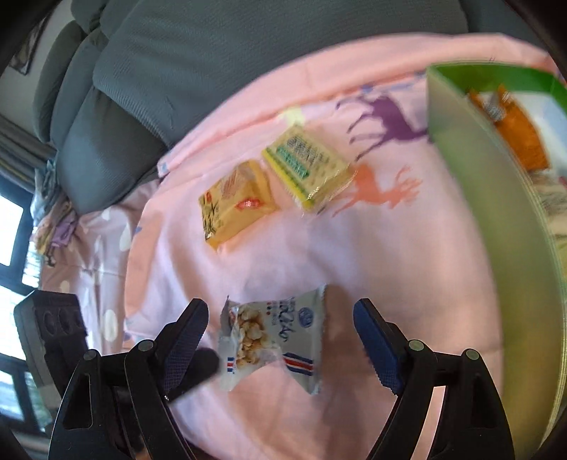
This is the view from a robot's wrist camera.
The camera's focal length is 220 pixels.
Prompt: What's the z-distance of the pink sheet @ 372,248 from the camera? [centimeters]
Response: 14.3 cm

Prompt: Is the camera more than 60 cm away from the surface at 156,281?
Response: No

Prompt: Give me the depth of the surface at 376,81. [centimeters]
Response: 18.7 cm

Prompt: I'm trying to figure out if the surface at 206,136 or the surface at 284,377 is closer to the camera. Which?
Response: The surface at 284,377

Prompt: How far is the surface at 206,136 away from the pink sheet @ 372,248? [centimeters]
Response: 30.9 cm

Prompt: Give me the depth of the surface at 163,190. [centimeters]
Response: 33.3 cm

